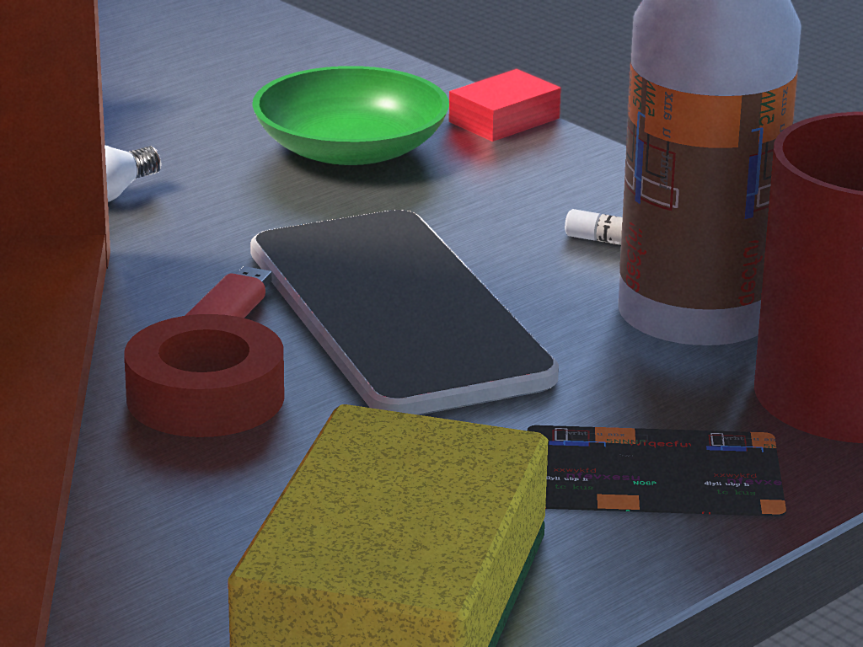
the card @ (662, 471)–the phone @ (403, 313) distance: 13.4 cm
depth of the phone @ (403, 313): 94.0 cm
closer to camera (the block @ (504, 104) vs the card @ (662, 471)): the card
